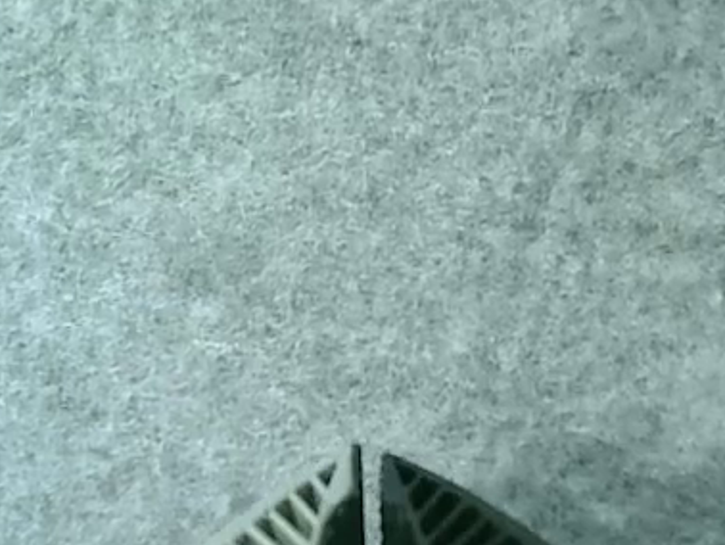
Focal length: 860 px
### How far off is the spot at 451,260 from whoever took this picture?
I'd say 173 mm.

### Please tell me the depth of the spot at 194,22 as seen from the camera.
Approximately 208 mm.

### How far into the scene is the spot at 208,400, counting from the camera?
Roughly 176 mm from the viewpoint.

